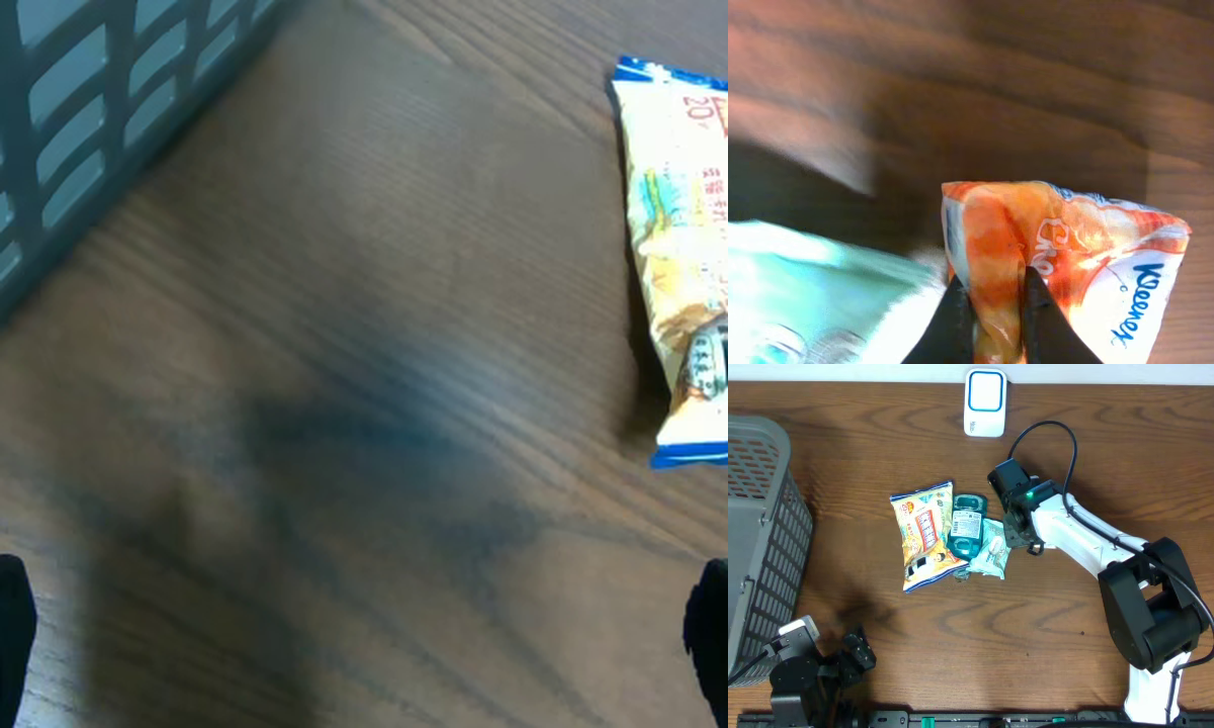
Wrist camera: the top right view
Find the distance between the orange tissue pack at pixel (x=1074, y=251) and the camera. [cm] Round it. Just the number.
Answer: 9
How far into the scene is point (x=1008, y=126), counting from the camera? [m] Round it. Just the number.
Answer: 0.10
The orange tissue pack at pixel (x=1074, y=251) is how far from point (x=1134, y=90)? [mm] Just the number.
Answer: 58
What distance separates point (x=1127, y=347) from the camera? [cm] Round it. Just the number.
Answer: 10
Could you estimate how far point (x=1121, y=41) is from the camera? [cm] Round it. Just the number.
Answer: 10
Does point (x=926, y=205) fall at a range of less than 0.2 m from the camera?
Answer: yes
